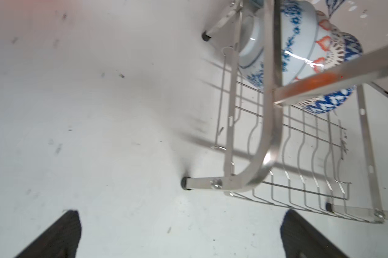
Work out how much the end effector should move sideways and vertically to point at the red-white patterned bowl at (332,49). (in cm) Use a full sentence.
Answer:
The end effector points straight at the red-white patterned bowl at (332,49) after shifting 19.0 cm right and 2.7 cm up.
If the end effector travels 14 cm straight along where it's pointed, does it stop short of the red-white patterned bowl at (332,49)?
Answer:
yes
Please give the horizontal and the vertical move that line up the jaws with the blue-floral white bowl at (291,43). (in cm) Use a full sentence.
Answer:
In the wrist camera view, aligning the jaws with the blue-floral white bowl at (291,43) takes a move of 12.5 cm right and 3.9 cm up.
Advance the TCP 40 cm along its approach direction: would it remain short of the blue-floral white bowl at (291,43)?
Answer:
no
